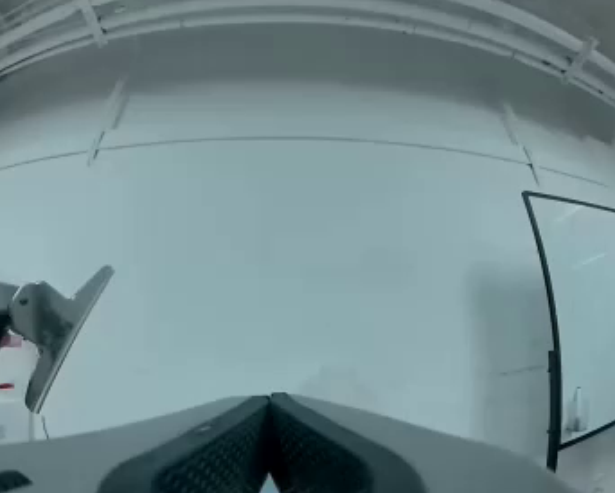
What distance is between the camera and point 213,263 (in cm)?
107.1

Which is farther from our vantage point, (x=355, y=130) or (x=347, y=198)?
(x=355, y=130)

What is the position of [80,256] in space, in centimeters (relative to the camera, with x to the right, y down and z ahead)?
(-107.8, 3.5, 103.6)

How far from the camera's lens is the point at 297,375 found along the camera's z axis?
92.1 cm

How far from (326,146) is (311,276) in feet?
2.28

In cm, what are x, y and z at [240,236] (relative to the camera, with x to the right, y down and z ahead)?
(-28.5, -4.4, 112.9)

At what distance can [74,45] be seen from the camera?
3.869 ft

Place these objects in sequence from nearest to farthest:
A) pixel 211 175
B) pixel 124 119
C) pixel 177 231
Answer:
pixel 177 231 < pixel 211 175 < pixel 124 119

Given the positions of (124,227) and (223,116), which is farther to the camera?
(223,116)

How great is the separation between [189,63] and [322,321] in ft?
6.31

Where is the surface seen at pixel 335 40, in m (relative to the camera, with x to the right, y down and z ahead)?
(0.241, -1.538, 1.792)

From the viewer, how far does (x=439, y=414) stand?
35.04 inches

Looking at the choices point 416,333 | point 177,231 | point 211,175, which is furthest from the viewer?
point 211,175

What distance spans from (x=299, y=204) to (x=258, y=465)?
45.47 inches

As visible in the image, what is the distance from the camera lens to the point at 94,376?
83.5 centimetres

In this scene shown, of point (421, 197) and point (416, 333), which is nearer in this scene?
point (416, 333)

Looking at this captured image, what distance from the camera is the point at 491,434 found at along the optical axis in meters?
0.86

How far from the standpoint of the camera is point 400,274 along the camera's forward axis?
3.625ft

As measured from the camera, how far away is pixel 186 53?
169.4 cm

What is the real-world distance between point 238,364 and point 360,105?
1.51 metres

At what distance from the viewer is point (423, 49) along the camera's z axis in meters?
1.83

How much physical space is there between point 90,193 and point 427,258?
5.571ft

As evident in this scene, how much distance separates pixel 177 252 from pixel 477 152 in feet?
5.51
